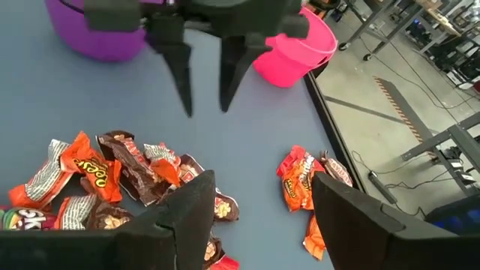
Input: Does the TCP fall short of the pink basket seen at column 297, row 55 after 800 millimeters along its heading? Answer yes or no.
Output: No
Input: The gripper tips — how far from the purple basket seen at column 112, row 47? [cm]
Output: 30.8 centimeters
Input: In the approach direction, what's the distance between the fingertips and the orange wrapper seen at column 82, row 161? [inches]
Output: 4.1 inches
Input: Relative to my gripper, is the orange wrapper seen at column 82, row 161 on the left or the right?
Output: Left
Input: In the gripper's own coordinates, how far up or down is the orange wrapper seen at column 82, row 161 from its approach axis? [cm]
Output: Down by 4.4 centimeters
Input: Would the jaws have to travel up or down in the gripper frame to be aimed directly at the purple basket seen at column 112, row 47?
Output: Up
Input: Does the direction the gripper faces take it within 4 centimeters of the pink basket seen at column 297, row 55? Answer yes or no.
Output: No
